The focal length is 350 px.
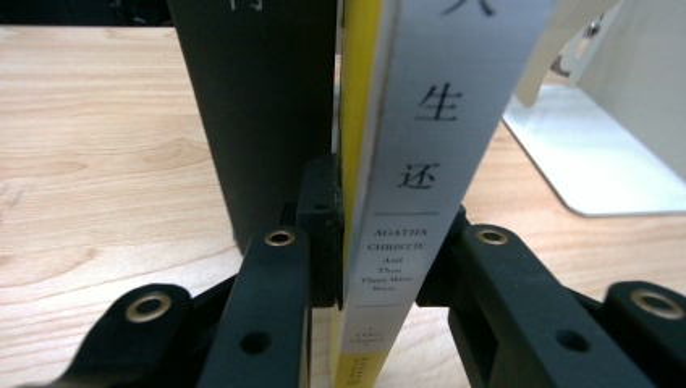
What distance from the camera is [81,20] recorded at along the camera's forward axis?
122.6 cm

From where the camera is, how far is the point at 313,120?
9.8cm

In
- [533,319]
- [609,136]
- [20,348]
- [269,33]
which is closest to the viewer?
[533,319]

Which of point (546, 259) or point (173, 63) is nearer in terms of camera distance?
point (546, 259)

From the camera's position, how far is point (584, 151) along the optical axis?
8.68 inches

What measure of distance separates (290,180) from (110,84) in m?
0.205

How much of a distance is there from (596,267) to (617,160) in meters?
0.094

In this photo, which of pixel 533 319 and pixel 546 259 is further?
pixel 546 259

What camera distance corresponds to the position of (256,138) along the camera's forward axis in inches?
3.93

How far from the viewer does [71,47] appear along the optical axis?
10.81 inches

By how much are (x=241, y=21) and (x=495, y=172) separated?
0.170 m

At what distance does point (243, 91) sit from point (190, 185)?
0.107 meters

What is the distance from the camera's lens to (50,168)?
0.593 ft

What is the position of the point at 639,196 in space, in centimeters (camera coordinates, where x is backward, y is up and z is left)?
(-19.4, -0.1, -16.6)

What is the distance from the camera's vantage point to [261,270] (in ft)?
0.212

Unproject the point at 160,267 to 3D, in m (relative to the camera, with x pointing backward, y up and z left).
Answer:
(-0.146, -0.031, 0.076)

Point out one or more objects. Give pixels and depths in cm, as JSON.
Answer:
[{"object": "dark book", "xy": [259, 104], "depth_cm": 9.2}]

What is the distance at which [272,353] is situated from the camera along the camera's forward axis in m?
0.048
